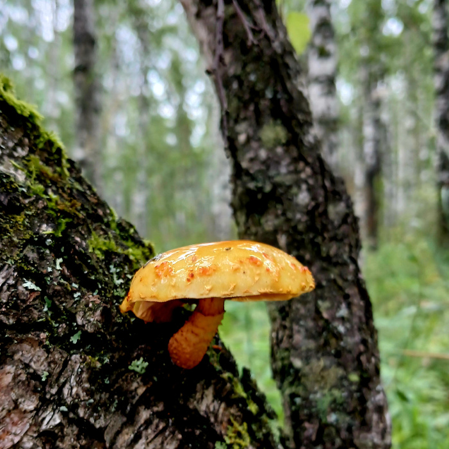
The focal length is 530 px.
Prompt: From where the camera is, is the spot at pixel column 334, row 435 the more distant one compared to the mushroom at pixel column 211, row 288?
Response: Yep.

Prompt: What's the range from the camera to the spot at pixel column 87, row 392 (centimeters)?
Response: Relative to the camera, the spot at pixel column 87, row 392 sits at a depth of 24.5cm.

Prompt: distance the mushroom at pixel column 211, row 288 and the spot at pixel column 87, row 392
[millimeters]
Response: The actual distance between the mushroom at pixel column 211, row 288 and the spot at pixel column 87, row 392 is close to 75mm.

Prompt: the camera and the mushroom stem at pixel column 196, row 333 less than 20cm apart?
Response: Nope.

